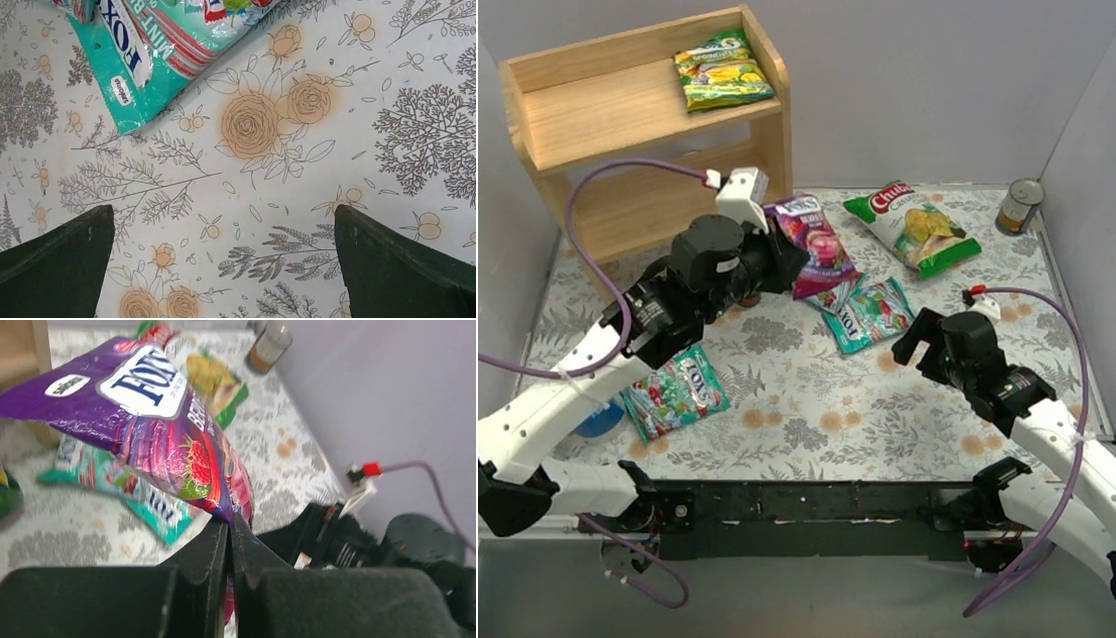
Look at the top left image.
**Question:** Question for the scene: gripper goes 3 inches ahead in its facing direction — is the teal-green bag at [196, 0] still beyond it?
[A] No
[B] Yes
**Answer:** B

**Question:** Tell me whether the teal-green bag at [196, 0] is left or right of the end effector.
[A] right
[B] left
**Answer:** B

